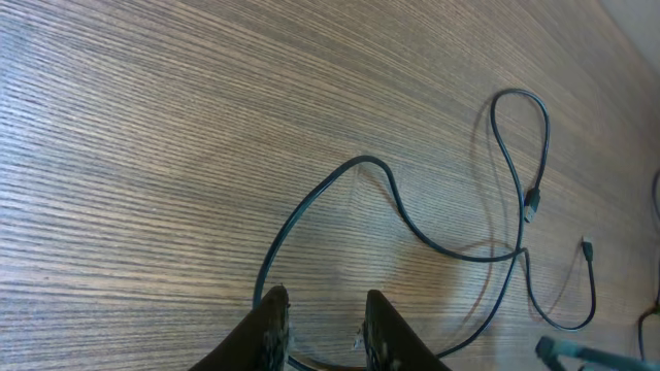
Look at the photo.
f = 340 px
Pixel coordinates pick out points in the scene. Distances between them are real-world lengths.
Measured point to point, pixel <156, 193> and pixel <190, 28> are 80 mm apart.
Measured point to point, pixel <164, 134> and pixel <377, 125> are 127 mm apart.
Measured point to point, pixel <315, 302> and pixel <589, 302> are 372 mm apart.
Checking pixel <156, 193> against pixel <507, 184>, the one with less depth is pixel <156, 193>.
Measured from the camera, the farther of pixel <589, 302> and pixel <164, 134> is pixel <589, 302>.
Seen from the camera, of pixel <377, 125> and pixel <190, 28> the further one is pixel <377, 125>.
The camera sees pixel <315, 302> at a depth of 193 mm.
